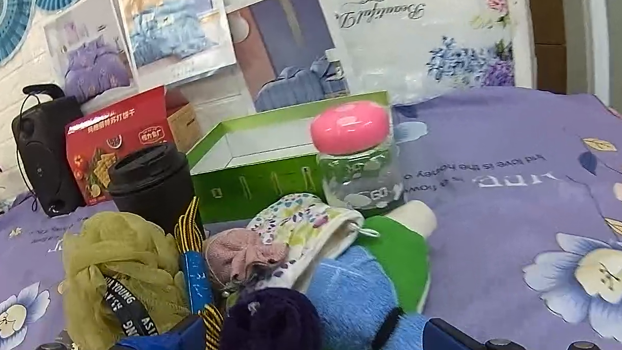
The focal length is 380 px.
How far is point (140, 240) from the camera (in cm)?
22.8
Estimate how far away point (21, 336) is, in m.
0.320
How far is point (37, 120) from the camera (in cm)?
55.9
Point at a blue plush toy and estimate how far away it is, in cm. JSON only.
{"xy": [354, 308], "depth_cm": 20.8}
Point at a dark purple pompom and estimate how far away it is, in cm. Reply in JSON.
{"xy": [268, 346], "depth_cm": 17.6}
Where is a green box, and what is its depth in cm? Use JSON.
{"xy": [260, 189], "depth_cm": 42.5}
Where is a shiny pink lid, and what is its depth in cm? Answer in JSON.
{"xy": [348, 123], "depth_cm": 28.6}
